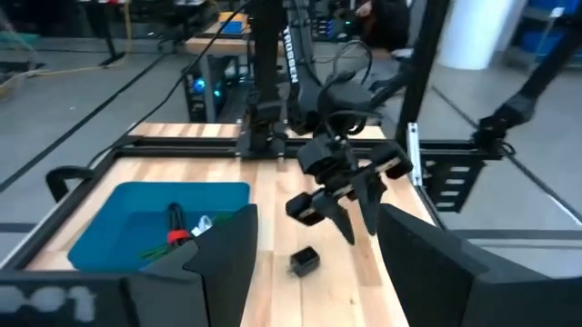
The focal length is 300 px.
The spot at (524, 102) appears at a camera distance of 0.707m.
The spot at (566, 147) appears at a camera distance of 2.664m.
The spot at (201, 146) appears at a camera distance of 0.775m.
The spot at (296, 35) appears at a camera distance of 0.486m.
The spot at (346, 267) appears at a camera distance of 0.499m.
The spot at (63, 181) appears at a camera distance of 0.633m.
